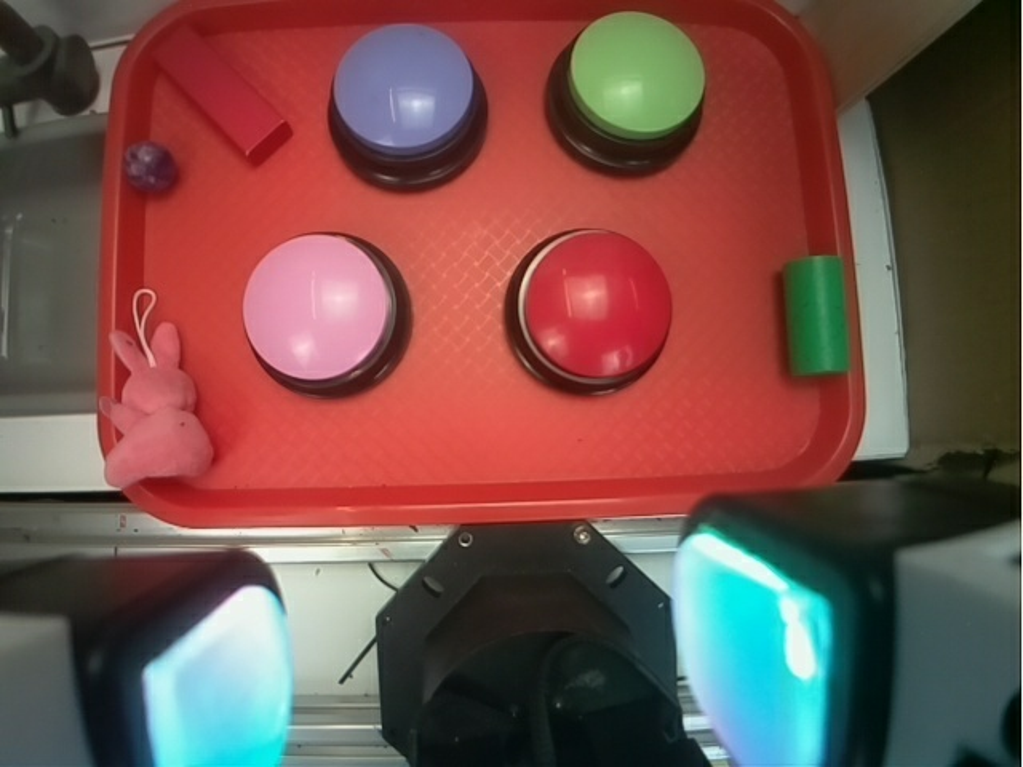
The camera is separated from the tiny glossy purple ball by 0.26 meters.
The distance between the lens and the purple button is 0.26 meters.
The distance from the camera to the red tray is 0.28 meters.
